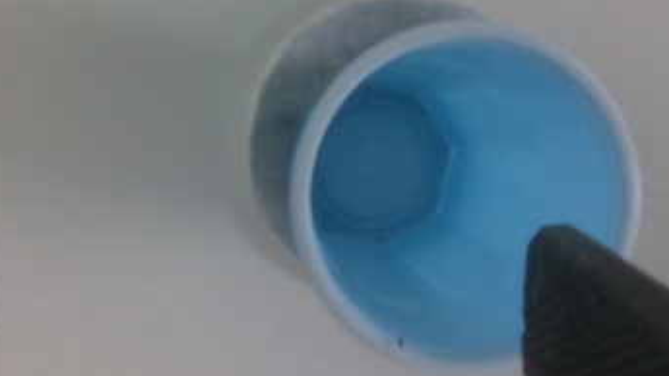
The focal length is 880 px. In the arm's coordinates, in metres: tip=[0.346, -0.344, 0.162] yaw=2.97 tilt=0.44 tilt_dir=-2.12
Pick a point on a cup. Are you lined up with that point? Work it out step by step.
Cup: at (462, 194)
Spot straight below the gripper: (173, 210)
Offset right in the picture ≈ 0.084 m
Offset up in the picture ≈ 0.002 m
Picture right, in the arm's axes = (cos(yaw), sin(yaw)) = (cos(2.97), sin(2.97)) = (-0.985, 0.171)
Picture up, in the arm's axes = (-sin(yaw), cos(yaw)) = (-0.171, -0.985)
Move = offset right × picture right + offset up × picture up = 0.084 × (-0.985, 0.171) + 0.002 × (-0.171, -0.985) = (-0.083, 0.012) m
Target = tip + move = (0.346, -0.344) + (-0.083, 0.012) = (0.263, -0.332) m
Distance to move = √((-0.083)² + 0.012²) = 0.084 m
Lined up (within 0.02 m)? 0.084 ≥ 0.02, so no
